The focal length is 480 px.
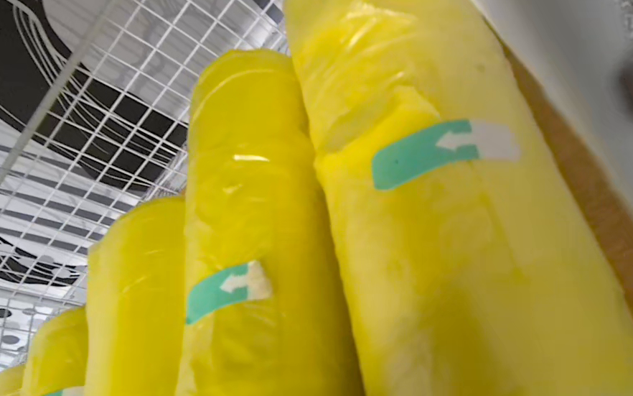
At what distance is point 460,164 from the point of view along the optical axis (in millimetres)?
82

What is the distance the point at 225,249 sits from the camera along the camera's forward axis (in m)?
0.125

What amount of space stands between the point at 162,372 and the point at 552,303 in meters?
0.119

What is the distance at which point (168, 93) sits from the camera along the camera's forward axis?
0.352m

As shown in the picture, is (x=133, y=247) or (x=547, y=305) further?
(x=133, y=247)

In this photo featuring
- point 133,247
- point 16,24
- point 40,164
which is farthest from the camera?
point 40,164

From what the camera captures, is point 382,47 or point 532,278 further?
point 382,47

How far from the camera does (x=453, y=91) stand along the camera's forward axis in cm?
9.2

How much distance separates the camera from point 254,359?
109 mm

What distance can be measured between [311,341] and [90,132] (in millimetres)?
301

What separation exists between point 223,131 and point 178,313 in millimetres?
56

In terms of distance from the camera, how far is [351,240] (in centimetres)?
9.5

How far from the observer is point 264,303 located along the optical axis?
114mm

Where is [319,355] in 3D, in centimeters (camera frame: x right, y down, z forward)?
(0.1, 3.3, 10.9)

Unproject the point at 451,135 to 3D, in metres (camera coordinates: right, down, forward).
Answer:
(0.025, -0.011, 0.086)

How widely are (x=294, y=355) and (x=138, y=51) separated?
272 millimetres

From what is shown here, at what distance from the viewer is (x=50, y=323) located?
0.220 metres

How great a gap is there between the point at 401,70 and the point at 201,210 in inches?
2.66

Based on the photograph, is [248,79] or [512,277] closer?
[512,277]

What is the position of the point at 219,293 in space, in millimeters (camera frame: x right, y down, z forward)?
(-21, 21, 119)

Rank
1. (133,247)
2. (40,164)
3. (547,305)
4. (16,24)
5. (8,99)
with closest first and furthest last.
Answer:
(547,305)
(133,247)
(16,24)
(8,99)
(40,164)

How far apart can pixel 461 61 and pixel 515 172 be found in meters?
0.029

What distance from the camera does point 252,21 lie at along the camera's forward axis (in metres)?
0.327
